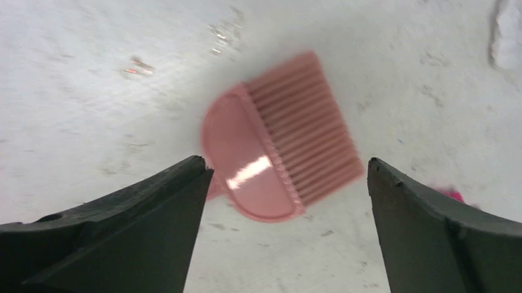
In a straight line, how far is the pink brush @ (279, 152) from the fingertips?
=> About 0.103 m from the pink brush @ (279, 152).
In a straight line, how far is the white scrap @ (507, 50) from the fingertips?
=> About 0.251 m from the white scrap @ (507, 50).
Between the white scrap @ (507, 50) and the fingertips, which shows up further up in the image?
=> In the image, the white scrap @ (507, 50) appears further up.
